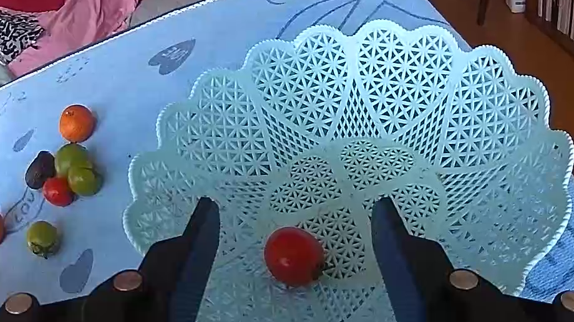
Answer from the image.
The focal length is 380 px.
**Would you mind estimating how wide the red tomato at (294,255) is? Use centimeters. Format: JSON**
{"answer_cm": 3.0}

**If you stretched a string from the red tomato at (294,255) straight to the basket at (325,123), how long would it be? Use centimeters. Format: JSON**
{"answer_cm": 11.3}

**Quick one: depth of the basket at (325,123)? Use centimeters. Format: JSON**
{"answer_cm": 26.2}

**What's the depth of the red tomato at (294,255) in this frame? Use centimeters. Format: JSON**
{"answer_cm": 16.7}

